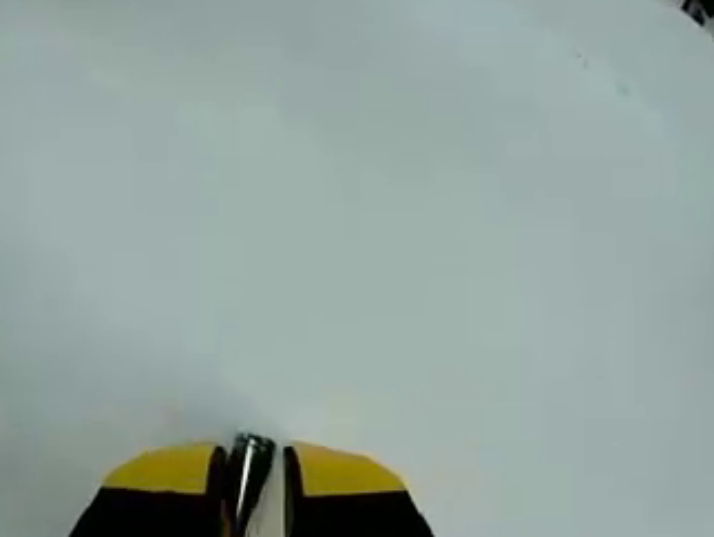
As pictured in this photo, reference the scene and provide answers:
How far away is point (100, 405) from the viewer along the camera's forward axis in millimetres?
117

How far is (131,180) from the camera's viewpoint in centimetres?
15.7

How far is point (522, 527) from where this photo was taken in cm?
13.5

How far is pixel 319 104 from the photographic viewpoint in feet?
0.664

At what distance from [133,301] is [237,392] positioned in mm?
44

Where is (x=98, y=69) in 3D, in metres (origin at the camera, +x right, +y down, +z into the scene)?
(-0.118, -0.095, 0.182)

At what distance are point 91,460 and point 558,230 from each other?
206 millimetres

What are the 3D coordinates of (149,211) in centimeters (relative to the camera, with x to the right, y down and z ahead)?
(-7.3, -2.0, 15.3)

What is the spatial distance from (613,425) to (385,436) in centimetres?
10.2

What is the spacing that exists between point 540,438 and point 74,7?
0.312 m

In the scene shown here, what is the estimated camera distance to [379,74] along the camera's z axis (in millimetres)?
227

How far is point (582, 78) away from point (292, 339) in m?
0.293

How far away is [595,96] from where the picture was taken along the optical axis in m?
0.292

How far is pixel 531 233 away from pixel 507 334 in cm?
5.3

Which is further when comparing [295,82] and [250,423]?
[295,82]

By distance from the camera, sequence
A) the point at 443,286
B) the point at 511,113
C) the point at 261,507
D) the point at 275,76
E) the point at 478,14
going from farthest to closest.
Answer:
the point at 478,14 → the point at 511,113 → the point at 275,76 → the point at 443,286 → the point at 261,507

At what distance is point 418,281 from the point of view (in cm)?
17.0

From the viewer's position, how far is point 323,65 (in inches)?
8.63

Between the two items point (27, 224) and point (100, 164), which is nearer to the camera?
point (27, 224)

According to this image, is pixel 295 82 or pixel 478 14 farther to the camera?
pixel 478 14

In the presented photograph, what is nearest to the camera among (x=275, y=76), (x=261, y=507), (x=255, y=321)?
(x=261, y=507)

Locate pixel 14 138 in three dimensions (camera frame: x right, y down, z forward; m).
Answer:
(-0.140, -0.055, 0.151)

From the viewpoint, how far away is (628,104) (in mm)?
307
